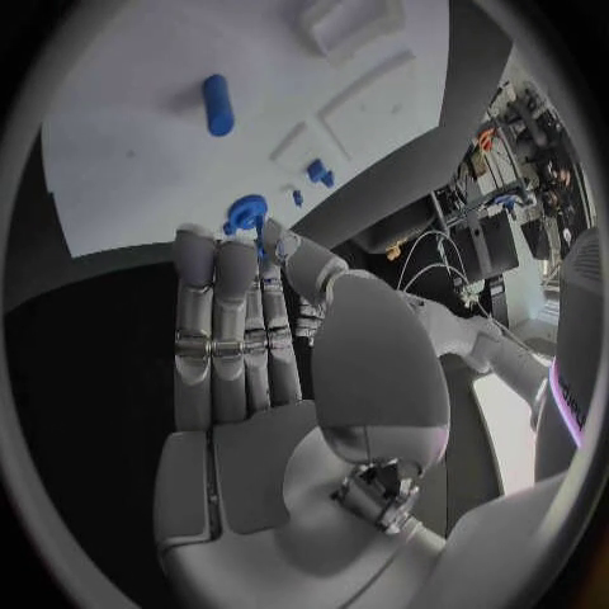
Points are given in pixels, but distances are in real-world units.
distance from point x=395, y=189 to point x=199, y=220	0.466 m.
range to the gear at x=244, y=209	0.217 m.
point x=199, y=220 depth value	0.201 m.
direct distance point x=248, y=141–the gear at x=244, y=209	0.092 m.
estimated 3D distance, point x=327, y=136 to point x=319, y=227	0.309 m.
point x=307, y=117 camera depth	0.130 m.
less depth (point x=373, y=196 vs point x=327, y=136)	Point x=327, y=136.
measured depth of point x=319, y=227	0.468 m.
